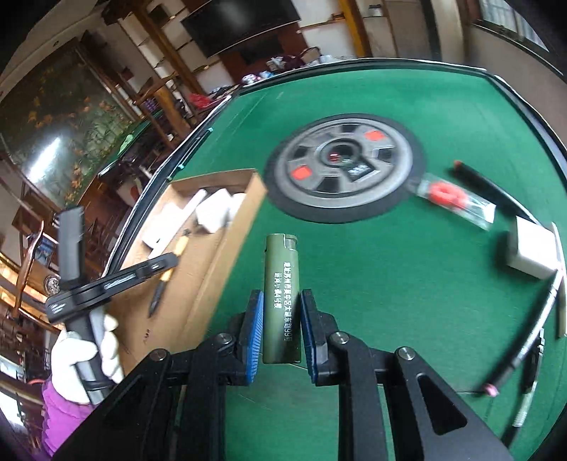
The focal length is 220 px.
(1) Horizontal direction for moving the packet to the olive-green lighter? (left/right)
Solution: Left.
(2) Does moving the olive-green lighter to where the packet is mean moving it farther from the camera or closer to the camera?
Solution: Farther.
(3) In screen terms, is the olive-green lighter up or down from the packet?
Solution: Down.
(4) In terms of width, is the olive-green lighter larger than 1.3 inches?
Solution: No.
